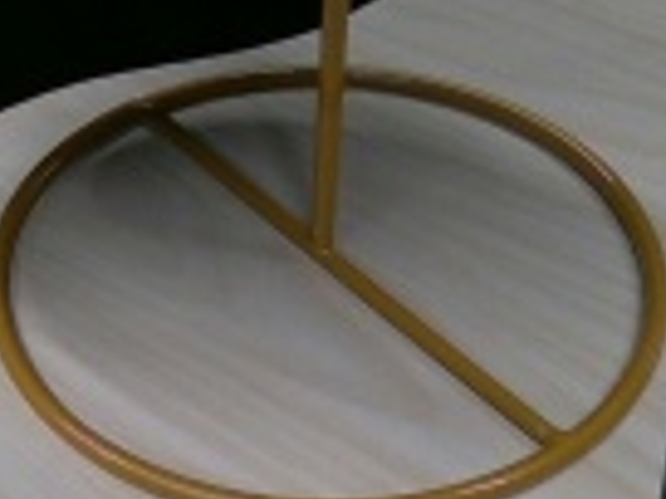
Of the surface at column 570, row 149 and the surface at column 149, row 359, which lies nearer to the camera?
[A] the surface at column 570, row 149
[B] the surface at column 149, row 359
[B]

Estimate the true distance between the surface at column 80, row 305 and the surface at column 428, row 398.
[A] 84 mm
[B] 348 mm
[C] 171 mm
[A]

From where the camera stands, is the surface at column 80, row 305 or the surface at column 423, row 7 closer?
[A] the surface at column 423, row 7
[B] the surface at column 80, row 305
[B]

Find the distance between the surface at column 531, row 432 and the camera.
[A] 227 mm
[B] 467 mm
[A]

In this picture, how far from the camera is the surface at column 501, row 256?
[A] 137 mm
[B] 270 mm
[B]

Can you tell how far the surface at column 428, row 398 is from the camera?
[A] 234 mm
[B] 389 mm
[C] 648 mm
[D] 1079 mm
[A]

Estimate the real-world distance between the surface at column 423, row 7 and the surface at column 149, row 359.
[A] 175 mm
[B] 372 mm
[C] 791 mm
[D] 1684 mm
[A]

